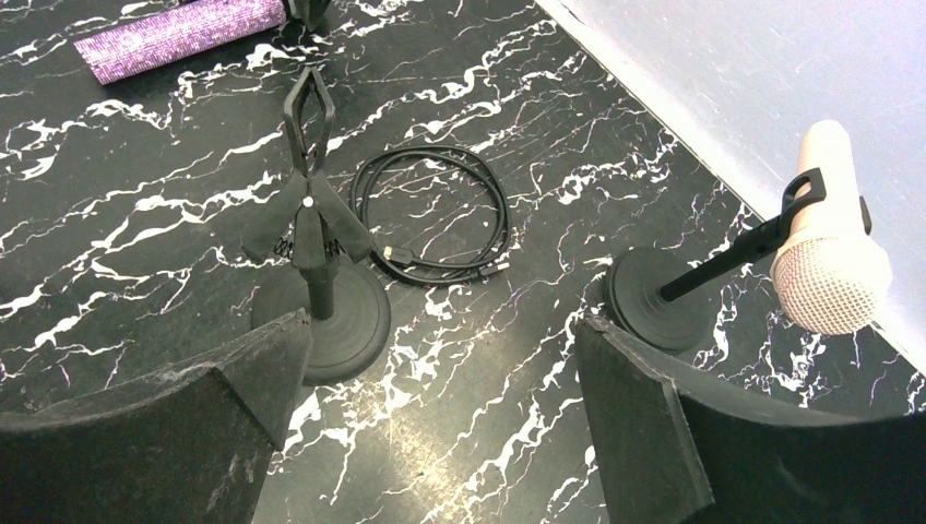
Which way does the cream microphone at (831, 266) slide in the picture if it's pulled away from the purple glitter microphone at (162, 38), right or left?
right
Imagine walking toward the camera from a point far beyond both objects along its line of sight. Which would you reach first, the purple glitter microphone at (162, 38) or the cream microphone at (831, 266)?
the purple glitter microphone
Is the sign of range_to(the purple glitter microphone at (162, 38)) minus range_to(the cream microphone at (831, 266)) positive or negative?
positive
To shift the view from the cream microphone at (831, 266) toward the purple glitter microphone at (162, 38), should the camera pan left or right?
left
